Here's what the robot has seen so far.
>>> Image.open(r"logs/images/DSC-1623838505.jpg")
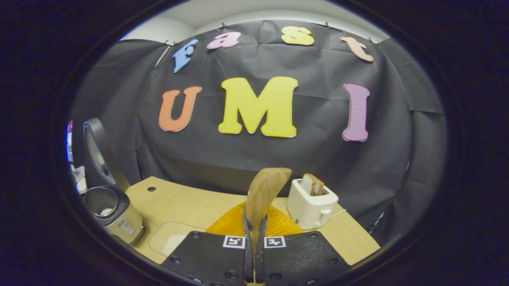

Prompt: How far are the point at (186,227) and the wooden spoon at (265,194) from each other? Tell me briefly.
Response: Around 43.1 centimeters, point to point.

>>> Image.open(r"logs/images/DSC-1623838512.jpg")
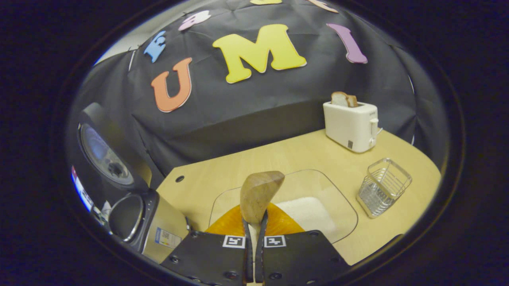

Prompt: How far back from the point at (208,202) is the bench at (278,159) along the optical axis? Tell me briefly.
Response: by 11.9 centimeters

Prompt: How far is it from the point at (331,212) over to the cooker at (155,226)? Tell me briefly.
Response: Roughly 32.8 centimeters in a straight line.

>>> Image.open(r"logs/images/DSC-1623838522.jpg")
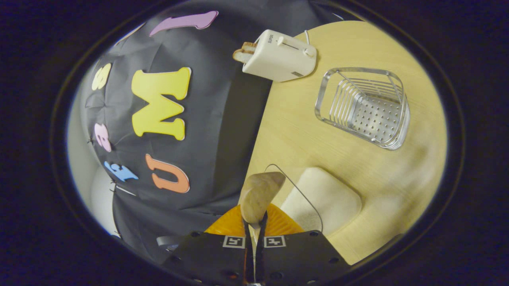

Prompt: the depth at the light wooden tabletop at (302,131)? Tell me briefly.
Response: I'd say 33.9 centimeters.

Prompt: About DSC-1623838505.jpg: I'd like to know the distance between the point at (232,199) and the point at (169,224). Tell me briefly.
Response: About 34.3 centimeters, straight-line.

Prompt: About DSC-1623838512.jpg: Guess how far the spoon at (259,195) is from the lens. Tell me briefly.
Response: I'd estimate 9.6 centimeters.

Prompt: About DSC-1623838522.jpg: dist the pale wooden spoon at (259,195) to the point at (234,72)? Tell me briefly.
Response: Roughly 50.3 centimeters in a straight line.

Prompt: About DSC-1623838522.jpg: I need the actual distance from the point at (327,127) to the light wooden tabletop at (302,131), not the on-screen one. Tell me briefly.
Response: Straight line: 8.7 centimeters.

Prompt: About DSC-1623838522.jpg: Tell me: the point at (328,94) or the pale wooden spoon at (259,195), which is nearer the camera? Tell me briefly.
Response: The pale wooden spoon at (259,195) is in front.

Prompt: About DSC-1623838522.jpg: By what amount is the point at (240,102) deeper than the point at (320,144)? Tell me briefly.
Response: Approximately 22.2 centimeters.

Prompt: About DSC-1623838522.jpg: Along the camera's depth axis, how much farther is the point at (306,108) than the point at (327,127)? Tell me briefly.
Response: Around 6.4 centimeters, I think.

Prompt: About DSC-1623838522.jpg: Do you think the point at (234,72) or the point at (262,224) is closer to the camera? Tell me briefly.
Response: That's the point at (262,224).

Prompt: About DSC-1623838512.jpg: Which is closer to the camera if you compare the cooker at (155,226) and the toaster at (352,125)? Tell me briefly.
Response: The cooker, it seems.

